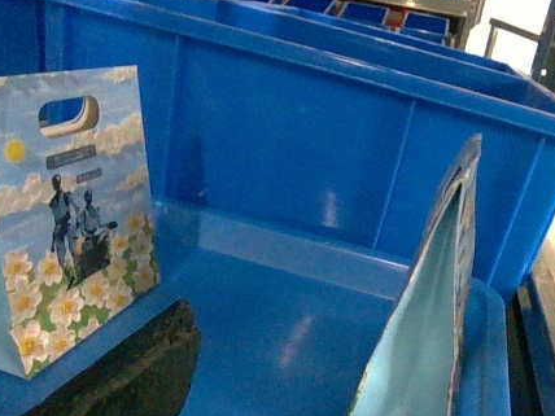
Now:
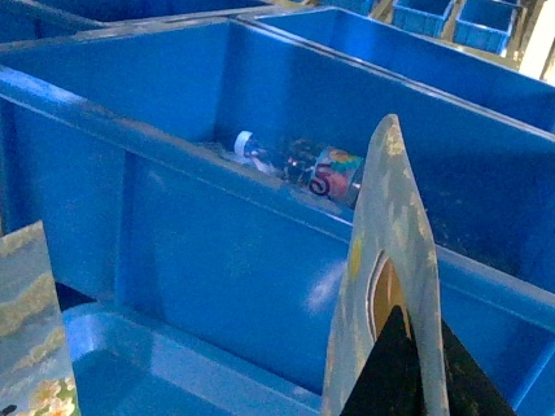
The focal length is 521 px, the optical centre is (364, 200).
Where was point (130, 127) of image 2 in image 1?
[186, 15]
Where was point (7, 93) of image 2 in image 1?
[74, 1]
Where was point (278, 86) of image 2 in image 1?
hidden
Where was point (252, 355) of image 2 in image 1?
[290, 219]
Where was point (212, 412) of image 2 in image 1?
[261, 268]
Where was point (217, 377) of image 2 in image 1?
[262, 239]
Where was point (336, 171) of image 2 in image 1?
hidden
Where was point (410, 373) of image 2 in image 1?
on the gripper
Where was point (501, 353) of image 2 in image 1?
[498, 166]
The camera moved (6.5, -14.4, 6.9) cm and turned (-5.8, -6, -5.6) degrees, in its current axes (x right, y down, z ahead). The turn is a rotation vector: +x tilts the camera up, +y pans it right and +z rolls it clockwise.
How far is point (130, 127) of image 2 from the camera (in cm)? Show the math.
In image 1: (186, 15)
Lens distortion: small
Without the rotation = (186, 15) rotated by (5.8, 6, 5.6) degrees = (260, -55)
Disparity in y = -55 - 127 = -182 px
Pixels from centre = -55 - 200 = -255 px
Depth = (focal length × move down - pixels from centre × move ahead) / disparity = (521 × (-14.4) - (-255) × 6.9) / (-182) = (-7502.4 - (-1759.5)) / (-182) = -5742.9 / (-182) = 31.6 cm
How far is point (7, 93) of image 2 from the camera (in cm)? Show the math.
In image 1: (74, 1)
Lens distortion: small
Without the rotation = (74, 1) rotated by (5.8, 6, 5.6) degrees = (153, -75)
Disparity in y = -75 - 93 = -168 px
Pixels from centre = -75 - 200 = -275 px
Depth = (focal length × move down - pixels from centre × move ahead) / disparity = (521 × (-14.4) - (-275) × 6.9) / (-168) = (-7502.4 - (-1897.5)) / (-168) = -5604.9 / (-168) = 33.4 cm
